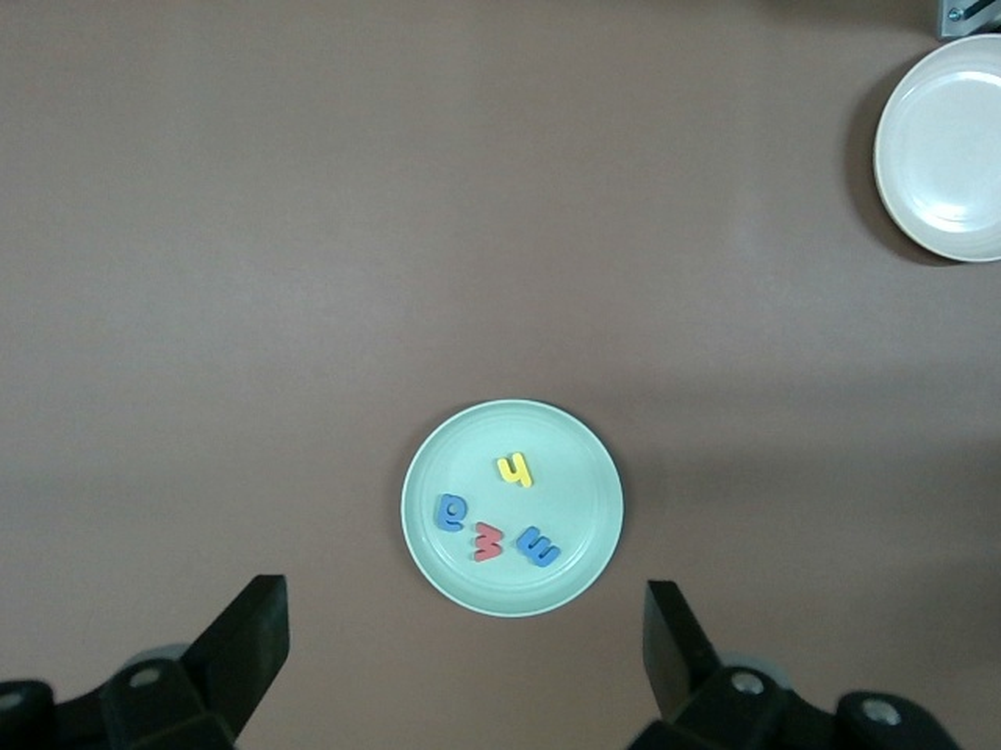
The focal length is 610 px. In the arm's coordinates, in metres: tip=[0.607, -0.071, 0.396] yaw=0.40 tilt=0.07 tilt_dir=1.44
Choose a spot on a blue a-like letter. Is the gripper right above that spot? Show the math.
Blue a-like letter: pixel (537, 546)
Where the gripper would land: (480, 436)
Error right in the picture ≈ 0.051 m
Error up in the picture ≈ -0.103 m
Picture right, in the arm's axes = (cos(yaw), sin(yaw)) = (cos(0.40), sin(0.40)) = (0.921, 0.389)
Picture up, in the arm's axes = (-sin(yaw), cos(yaw)) = (-0.389, 0.921)
Move = error right * picture right + error up * picture up = 0.051 * (0.921, 0.389) + (-0.103) * (-0.389, 0.921) = (0.087, -0.075) m
New position = tip + move = (0.607, -0.071) + (0.087, -0.075) = (0.694, -0.146) m
Distance to move = sqrt(0.087^2 + (-0.075)^2) = 0.115 m
Lined up (within 0.02 m)? 0.115 >= 0.02, so no
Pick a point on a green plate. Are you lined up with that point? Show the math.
Green plate: pixel (554, 511)
Where the gripper would land: (480, 436)
Error right in the picture ≈ 0.068 m
Error up in the picture ≈ -0.072 m
Picture right, in the arm's axes = (cos(yaw), sin(yaw)) = (cos(0.40), sin(0.40)) = (0.921, 0.389)
Picture up, in the arm's axes = (-sin(yaw), cos(yaw)) = (-0.389, 0.921)
Move = error right * picture right + error up * picture up = 0.068 * (0.921, 0.389) + (-0.072) * (-0.389, 0.921) = (0.091, -0.040) m
New position = tip + move = (0.607, -0.071) + (0.091, -0.040) = (0.698, -0.111) m
Distance to move = sqrt(0.091^2 + (-0.040)^2) = 0.099 m
Lined up (within 0.02 m)? 0.099 >= 0.02, so no
